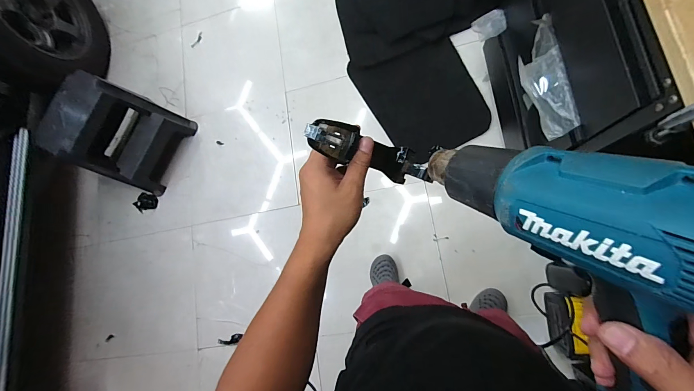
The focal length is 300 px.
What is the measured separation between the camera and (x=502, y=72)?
3.611 ft

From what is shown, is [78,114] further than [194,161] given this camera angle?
No

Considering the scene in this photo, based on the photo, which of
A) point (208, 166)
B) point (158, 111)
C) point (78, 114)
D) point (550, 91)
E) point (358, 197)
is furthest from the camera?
point (208, 166)

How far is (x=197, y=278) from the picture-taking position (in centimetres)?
150.7

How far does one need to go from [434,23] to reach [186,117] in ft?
4.178

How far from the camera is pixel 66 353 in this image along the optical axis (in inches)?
63.76

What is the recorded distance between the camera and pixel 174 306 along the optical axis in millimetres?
1498

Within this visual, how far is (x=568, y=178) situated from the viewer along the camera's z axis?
18.9cm

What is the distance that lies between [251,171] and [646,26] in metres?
1.417

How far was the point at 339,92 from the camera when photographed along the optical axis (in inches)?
63.49

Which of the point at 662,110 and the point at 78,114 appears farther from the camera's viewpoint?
the point at 78,114

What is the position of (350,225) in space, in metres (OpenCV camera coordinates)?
(0.004, 0.031, 0.316)

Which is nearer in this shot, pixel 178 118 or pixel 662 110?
pixel 662 110

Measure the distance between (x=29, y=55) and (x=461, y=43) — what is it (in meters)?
1.801

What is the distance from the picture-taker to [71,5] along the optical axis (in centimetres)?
151.8

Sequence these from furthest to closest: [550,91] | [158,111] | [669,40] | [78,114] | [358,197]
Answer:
[158,111]
[78,114]
[550,91]
[669,40]
[358,197]

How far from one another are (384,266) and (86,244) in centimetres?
163.4

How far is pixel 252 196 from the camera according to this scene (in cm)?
151.0

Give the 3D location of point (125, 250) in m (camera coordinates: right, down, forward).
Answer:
(-1.163, 0.290, 1.584)

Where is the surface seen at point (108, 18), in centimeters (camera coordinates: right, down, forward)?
(-135.4, -100.5, 170.5)

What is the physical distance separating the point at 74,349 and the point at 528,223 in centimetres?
225.5

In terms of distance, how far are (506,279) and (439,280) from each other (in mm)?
243

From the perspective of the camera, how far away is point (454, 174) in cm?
27.0
